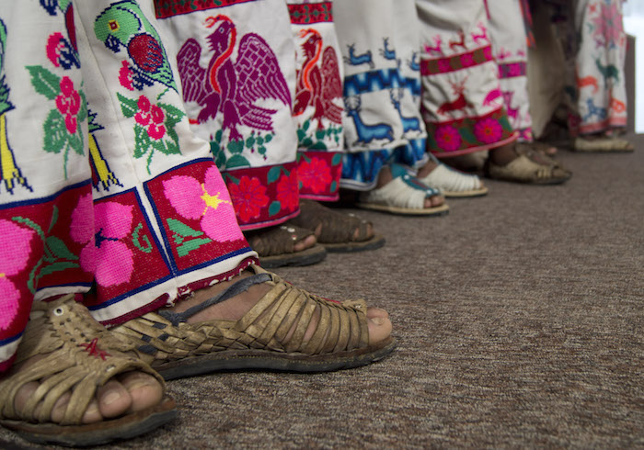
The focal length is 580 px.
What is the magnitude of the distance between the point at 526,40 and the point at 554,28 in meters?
0.56

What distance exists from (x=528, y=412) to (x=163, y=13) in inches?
29.2

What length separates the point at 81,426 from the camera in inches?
17.8

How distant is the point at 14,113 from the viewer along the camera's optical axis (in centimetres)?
47

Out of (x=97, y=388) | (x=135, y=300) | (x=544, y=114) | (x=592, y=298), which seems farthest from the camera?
(x=544, y=114)

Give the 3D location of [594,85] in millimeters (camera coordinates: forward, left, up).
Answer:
(2291, -1075, 549)

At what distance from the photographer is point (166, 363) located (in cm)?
57

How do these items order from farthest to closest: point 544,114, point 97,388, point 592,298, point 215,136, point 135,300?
1. point 544,114
2. point 215,136
3. point 592,298
4. point 135,300
5. point 97,388

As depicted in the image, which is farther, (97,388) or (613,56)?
(613,56)

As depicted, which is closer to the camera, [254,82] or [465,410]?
[465,410]

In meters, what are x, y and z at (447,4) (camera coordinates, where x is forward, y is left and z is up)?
(1.58, -0.34, 0.60)

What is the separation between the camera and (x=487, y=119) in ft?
5.41

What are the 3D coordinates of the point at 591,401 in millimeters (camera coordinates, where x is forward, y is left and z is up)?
(507, -235, -155)

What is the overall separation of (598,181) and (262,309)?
139cm

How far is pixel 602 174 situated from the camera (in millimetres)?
1783

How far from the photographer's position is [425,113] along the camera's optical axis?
170cm

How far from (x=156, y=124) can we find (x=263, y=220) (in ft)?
1.34

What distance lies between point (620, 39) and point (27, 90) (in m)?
2.38

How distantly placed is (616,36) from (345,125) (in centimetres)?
151

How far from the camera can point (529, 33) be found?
7.47 feet

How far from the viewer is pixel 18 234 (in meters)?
0.47

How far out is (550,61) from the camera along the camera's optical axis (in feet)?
8.60
